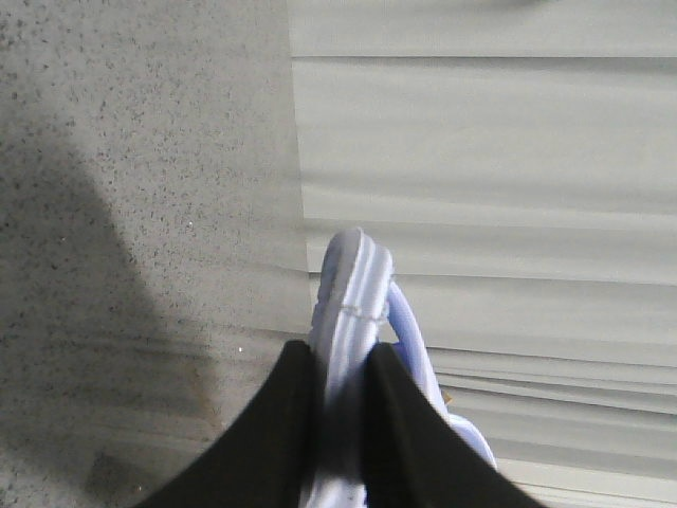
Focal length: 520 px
In this picture, how far from the camera is pixel (224, 216) (m)? Use a full sentence.
Answer: The distance between the camera and pixel (224, 216) comes out to 0.411 m.
In this image, is pixel (586, 234) over 0.3 m away from the camera? True or false?
Answer: true
Which is the more distant of pixel (24, 431) and pixel (152, 365)? Use a full sentence.
Answer: When pixel (24, 431) and pixel (152, 365) are compared by camera distance, the farther is pixel (152, 365).
Compute the depth of pixel (131, 456) in camera coordinates. Measure in m. Use a full sentence.
Answer: Along the camera's viewing axis, pixel (131, 456) is 0.293 m out.
At what distance from the camera does pixel (477, 302) appear (m)? Use a full sentence.
Answer: Pixel (477, 302) has a depth from the camera of 0.867 m.
